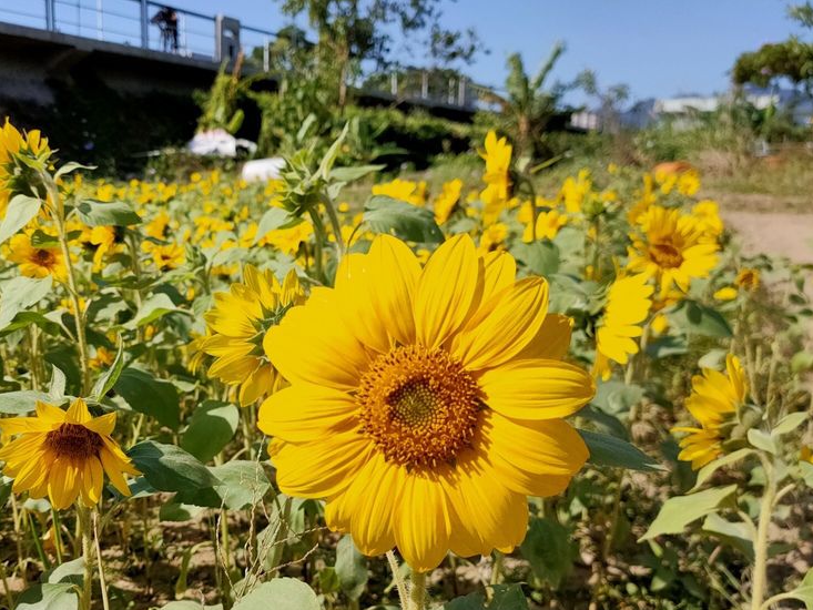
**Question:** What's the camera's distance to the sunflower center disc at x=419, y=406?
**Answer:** Looks like 441 mm.

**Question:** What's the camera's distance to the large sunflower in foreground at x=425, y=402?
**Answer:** Looks like 440 mm.

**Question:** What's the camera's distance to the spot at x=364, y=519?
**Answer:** Looks like 435 mm.

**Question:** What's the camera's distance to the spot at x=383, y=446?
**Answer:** Looks like 443 mm.

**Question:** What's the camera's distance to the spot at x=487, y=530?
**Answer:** Looks like 423 mm.

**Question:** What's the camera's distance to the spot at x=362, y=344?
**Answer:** Looks like 448 mm.

